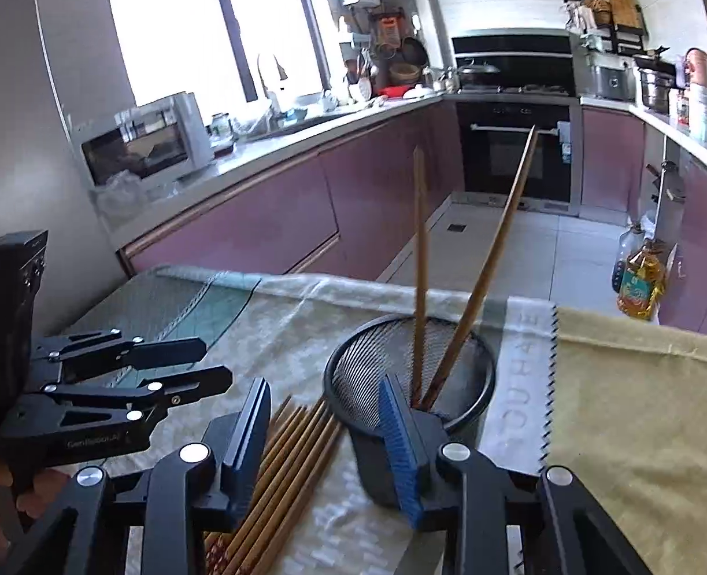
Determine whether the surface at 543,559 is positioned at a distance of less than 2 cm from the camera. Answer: Nope
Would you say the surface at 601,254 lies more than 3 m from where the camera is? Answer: Nope
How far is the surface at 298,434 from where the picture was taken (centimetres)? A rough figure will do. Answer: 27 cm
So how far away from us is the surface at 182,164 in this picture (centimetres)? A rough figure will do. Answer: 89 cm
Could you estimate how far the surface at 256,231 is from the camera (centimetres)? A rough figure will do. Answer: 99 cm
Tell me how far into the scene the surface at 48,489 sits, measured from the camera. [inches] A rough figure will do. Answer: 5 in
